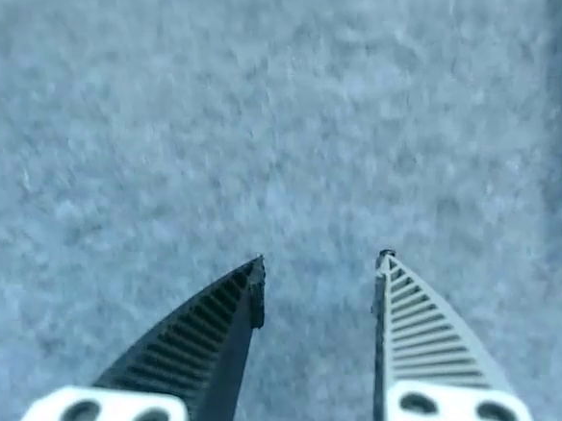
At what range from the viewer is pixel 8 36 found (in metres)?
0.15

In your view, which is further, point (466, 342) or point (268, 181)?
point (268, 181)

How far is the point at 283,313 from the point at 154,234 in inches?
1.85

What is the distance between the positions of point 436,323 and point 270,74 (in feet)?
0.29

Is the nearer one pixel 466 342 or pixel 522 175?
pixel 466 342

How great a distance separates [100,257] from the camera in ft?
0.45

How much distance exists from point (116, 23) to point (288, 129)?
0.231ft

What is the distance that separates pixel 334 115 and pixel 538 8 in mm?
70

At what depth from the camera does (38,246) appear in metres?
0.14

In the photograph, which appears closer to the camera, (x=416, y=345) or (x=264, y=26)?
(x=416, y=345)

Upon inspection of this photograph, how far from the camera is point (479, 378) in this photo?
0.08 metres

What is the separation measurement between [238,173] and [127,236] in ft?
0.13

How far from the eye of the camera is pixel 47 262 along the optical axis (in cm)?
13.9

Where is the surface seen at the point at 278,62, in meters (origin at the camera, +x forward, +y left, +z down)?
(0.139, 0.001, -0.047)

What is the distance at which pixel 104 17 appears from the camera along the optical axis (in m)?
0.15

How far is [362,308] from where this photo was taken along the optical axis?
127mm

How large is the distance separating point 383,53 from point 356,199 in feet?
0.15

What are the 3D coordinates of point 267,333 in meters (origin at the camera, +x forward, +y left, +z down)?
(0.129, 0.004, 0.036)

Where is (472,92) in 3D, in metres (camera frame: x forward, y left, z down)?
(0.132, -0.058, -0.036)

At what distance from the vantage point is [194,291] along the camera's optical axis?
0.435 ft

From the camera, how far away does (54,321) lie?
0.14 meters
